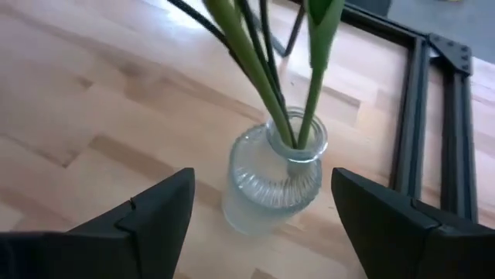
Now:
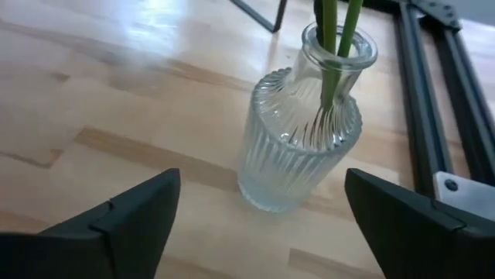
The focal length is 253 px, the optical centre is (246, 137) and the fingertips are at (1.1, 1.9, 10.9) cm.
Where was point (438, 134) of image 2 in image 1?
[415, 180]
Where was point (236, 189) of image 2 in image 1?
[220, 209]
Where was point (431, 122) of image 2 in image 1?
[412, 167]
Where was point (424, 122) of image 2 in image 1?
[404, 167]
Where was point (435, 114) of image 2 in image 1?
[418, 159]
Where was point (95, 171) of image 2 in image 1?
[104, 176]
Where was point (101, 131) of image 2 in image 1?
[113, 139]
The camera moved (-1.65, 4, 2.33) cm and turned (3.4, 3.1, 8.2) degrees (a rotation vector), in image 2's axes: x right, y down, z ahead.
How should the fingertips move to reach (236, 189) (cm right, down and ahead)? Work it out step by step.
Same point in image 1: (220, 209)
Lens distortion: small
With the camera's turn undone = (220, 209) rotated by (-3.4, -3.1, -8.2) degrees = (217, 230)
Disparity in y = 230 - 189 = 41 px
Pixels from centre = 230 - 137 = 93 px
Depth = (focal length * move down - pixels from centre * move ahead) / disparity = (253 * 4 - 93 * 2.33) / 41 = (1012 - 216.69) / 41 = 795.31 / 41 = 19.4 cm
Right of the camera = (x - centre x) * depth / focal length = (236 - 246) * 19.4 / 253 = -0.8 cm
Down from the camera = (y - centre y) * depth / focal length = (189 - 137) * 19.4 / 253 = 4.0 cm
Offset = (right, down, depth) - fingertips = (-0.8, 4.0, 19.4) - (1.1, 1.9, 10.9) = (-1.9, 2.1, 8.5) cm
Would closing now pinch that exact spot? no
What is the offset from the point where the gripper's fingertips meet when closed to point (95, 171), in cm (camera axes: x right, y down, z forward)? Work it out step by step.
Same point in image 1: (104, 176)
Lens distortion: small
With the camera's turn undone = (104, 176) rotated by (-3.4, -3.1, -8.2) degrees = (92, 215)
Disparity in y = 215 - 171 = 44 px
Pixels from centre = 215 - 137 = 78 px
Depth = (focal length * move down - pixels from centre * move ahead) / disparity = (253 * 4 - 78 * 2.33) / 44 = (1012 - 181.74) / 44 = 830.26 / 44 = 18.9 cm
Right of the camera = (x - centre x) * depth / focal length = (95 - 246) * 18.9 / 253 = -11.3 cm
Down from the camera = (y - centre y) * depth / focal length = (171 - 137) * 18.9 / 253 = 2.5 cm
Offset = (right, down, depth) - fingertips = (-11.3, 2.5, 18.9) - (1.1, 1.9, 10.9) = (-12.4, 0.6, 8.0) cm
Would closing now pinch that exact spot? no
